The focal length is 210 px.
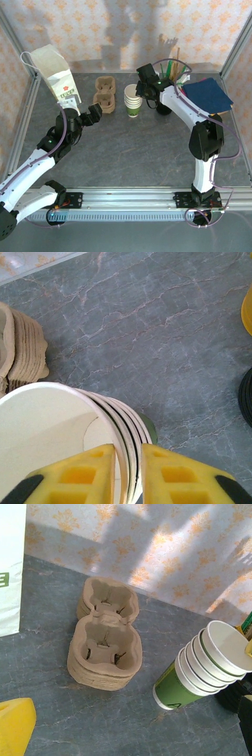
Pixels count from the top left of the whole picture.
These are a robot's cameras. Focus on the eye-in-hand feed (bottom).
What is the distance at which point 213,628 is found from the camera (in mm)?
297

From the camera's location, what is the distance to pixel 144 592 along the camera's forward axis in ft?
2.012

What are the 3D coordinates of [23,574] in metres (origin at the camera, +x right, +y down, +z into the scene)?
(-0.225, -0.123, 0.459)

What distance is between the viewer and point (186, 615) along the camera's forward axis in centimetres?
62.5

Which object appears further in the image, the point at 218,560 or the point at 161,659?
the point at 218,560

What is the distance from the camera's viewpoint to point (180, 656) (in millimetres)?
311

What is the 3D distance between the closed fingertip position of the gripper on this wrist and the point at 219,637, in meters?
0.240

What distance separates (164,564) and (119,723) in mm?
416

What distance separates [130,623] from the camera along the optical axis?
0.359 meters

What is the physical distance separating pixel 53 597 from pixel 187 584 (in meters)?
0.384

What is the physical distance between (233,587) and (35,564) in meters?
0.561

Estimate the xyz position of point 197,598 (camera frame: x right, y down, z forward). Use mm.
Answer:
(228, -100, 653)

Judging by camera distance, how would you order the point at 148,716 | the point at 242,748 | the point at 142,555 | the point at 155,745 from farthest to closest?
1. the point at 142,555
2. the point at 242,748
3. the point at 148,716
4. the point at 155,745

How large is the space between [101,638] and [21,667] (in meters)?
0.133

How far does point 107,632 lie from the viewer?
349 millimetres

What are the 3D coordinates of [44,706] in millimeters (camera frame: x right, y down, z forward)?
(-121, 113, 309)

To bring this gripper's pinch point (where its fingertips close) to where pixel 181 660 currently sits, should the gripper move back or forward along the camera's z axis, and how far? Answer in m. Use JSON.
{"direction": "forward", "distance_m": 0.214}

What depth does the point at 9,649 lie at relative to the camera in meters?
0.341

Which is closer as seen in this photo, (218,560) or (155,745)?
(155,745)

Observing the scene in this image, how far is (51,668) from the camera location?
34.8 centimetres

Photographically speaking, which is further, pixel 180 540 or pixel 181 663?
pixel 180 540

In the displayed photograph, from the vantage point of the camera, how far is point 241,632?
0.468 metres

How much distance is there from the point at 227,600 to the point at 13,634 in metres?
0.615

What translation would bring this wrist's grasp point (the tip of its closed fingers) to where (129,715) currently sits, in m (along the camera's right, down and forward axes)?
(0.001, 0.112, 0.260)

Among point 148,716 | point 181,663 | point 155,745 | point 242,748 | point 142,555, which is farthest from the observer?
point 142,555

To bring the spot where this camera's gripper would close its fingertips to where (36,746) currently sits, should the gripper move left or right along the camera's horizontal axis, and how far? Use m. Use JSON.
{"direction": "left", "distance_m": 0.122}

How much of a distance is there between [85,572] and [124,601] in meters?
0.207
